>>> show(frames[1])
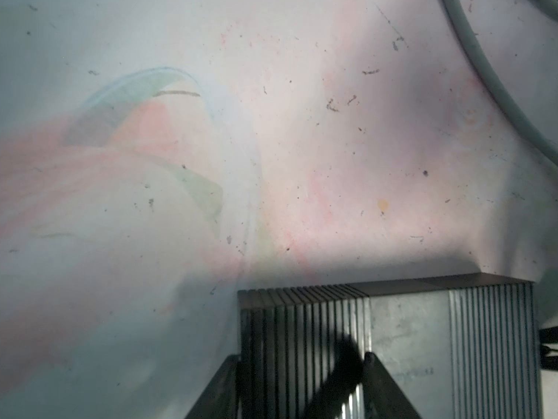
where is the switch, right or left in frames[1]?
right
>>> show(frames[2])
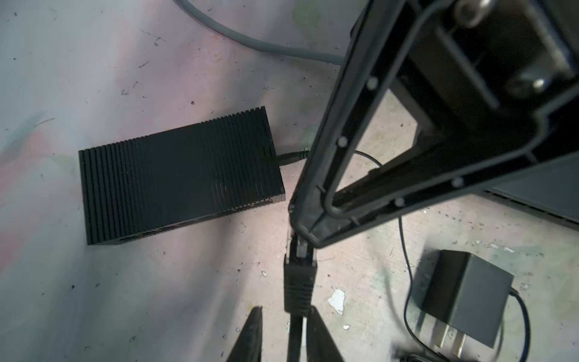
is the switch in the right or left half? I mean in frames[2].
left
